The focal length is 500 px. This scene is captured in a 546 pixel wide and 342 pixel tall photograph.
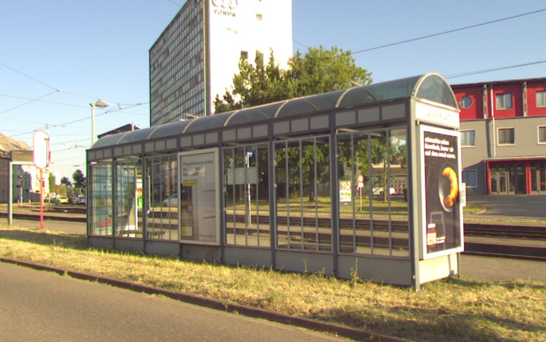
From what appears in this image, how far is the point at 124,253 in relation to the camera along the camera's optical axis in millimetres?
11427

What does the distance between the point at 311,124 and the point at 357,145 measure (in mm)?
887

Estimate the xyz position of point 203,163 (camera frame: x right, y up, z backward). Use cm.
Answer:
(-138, 14, -1015)

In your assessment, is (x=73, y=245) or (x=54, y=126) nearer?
(x=73, y=245)

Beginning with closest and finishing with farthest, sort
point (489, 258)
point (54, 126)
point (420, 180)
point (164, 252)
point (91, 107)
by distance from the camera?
point (420, 180) → point (489, 258) → point (164, 252) → point (91, 107) → point (54, 126)

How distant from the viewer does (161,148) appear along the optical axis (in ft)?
36.9

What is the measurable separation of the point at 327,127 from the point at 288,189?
4.29ft

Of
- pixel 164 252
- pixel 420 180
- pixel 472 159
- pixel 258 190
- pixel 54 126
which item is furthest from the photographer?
pixel 472 159

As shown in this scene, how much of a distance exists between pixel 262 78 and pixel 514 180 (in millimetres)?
28831

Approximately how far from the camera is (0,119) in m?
28.8

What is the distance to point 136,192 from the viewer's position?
12.0 meters

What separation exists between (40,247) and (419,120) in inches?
405

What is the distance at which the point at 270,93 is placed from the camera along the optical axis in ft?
166

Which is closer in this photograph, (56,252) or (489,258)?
(489,258)

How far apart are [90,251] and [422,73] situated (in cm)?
845

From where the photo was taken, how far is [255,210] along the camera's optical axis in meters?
8.95

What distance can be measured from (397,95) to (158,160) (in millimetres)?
8088

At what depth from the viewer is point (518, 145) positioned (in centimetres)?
5213

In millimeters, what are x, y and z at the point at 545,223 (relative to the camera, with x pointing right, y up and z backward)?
(11537, -2134, -20722)

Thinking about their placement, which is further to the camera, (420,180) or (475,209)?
(475,209)

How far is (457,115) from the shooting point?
26.5 ft

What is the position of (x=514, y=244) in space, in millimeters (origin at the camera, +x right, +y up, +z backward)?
(6230, -1824, -12632)

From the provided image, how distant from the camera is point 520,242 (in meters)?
12.9
